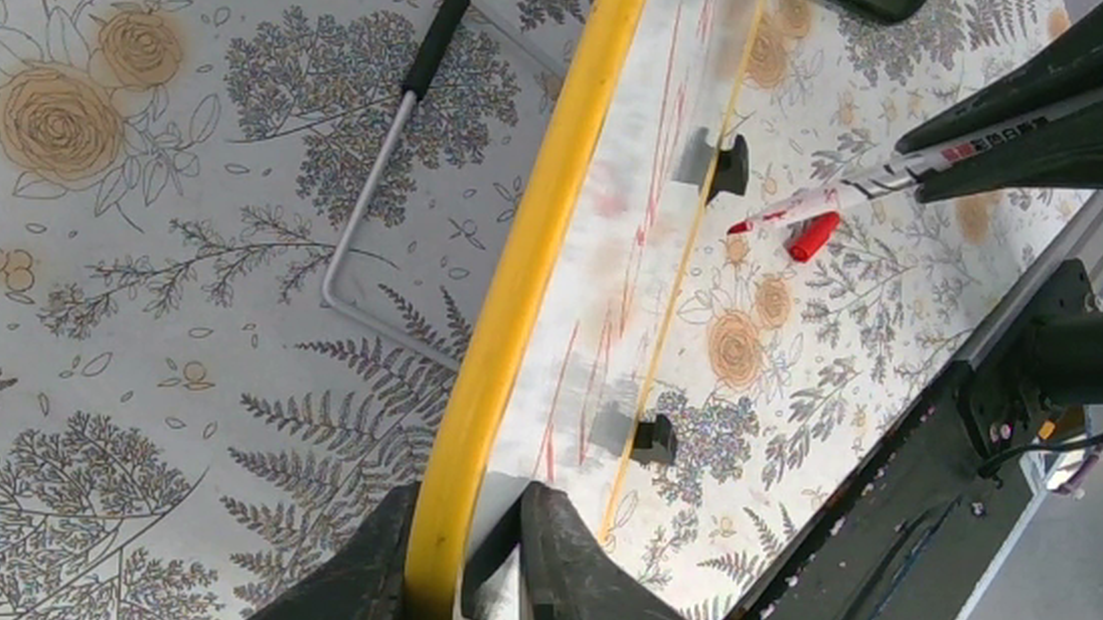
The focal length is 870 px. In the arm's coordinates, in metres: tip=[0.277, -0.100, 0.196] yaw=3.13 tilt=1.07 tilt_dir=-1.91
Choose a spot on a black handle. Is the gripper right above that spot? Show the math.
Black handle: pixel (455, 3)
Spot straight below the gripper: (214, 498)
Error right in the image ≈ 0.089 m
Error up in the image ≈ 0.210 m
Image right, in the arm's axes = (cos(yaw), sin(yaw)) = (cos(3.13), sin(3.13)) = (-1.000, 0.012)
Image up, in the arm's axes = (-sin(yaw), cos(yaw)) = (-0.012, -1.000)
Move = error right · image right + error up · image up = 0.089 · (-1.000, 0.012) + 0.210 · (-0.012, -1.000) = (-0.092, -0.209) m
Target = tip + move = (0.277, -0.100) + (-0.092, -0.209) = (0.185, -0.309) m
Distance to move = √((-0.092)² + (-0.209)²) = 0.228 m
Lined up (within 0.02 m)? 0.228 ≥ 0.02, so no
